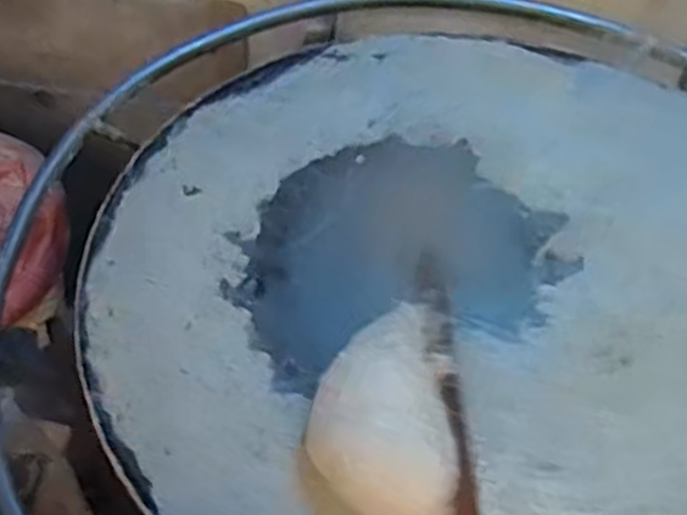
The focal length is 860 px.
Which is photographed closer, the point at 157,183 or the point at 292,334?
the point at 292,334

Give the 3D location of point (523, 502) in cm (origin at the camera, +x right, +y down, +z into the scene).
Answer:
(12.3, 17.1, 60.0)

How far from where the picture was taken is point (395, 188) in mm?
775

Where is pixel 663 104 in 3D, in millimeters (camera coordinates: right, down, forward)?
(297, -141, 866)

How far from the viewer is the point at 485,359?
0.655 metres

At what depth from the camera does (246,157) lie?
796mm

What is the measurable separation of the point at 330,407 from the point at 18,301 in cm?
46.7

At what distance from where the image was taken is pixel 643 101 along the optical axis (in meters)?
0.869

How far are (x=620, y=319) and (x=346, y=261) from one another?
21.8cm

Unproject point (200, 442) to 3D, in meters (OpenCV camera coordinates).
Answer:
(-0.105, 0.137, 0.613)

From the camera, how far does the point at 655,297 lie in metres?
0.715

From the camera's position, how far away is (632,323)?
0.697 m

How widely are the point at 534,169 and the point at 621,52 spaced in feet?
0.767

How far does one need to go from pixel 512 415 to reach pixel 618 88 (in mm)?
402

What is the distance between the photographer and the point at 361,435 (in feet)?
1.893

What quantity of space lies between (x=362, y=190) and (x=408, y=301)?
0.431 ft

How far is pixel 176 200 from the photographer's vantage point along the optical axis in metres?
0.763

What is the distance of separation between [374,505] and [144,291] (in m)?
0.264

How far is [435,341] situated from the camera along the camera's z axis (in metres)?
0.657
